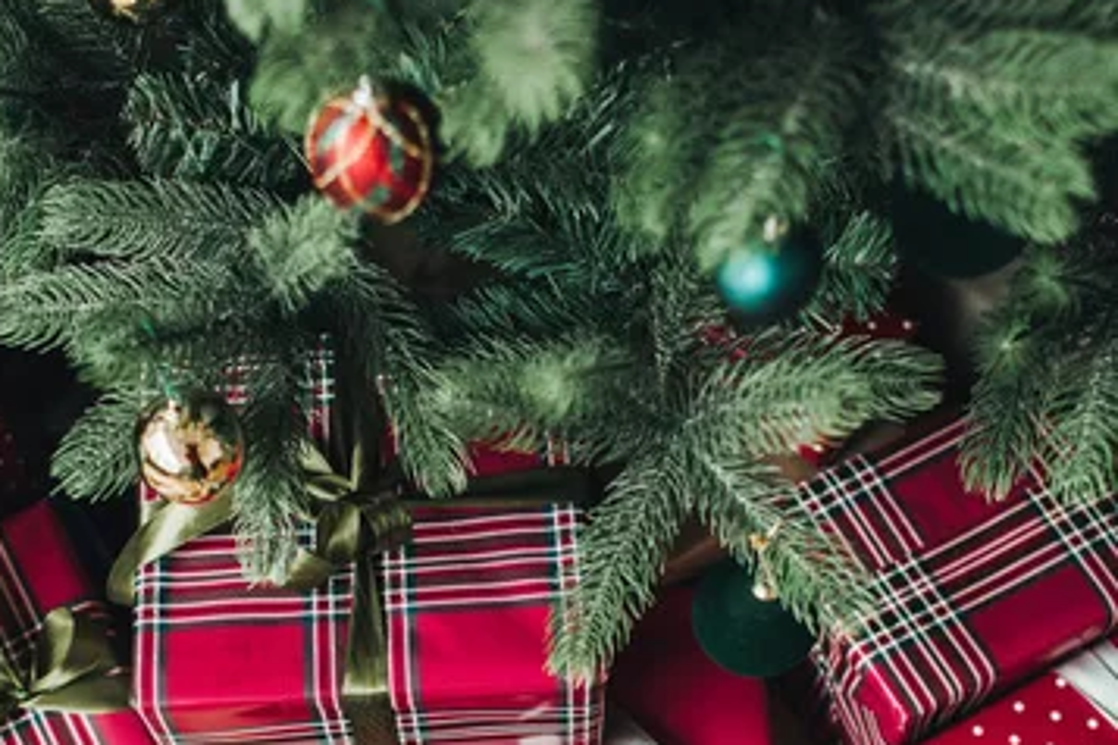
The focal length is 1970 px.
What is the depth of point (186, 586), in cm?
95.9
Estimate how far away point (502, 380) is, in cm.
79.5
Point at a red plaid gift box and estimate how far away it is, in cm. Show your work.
Position in the image: (436, 652)
Opposite edges: (136, 677), (574, 602)
Span in the image = sqrt((574 - 136)^2 + (677 - 602)^2) = 444 px
Real span ≈ 21.5 cm
Depth = focal length * real span / span in the image = 1970 * 21.5 / 444 = 95.4 cm
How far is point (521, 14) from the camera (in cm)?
61.8
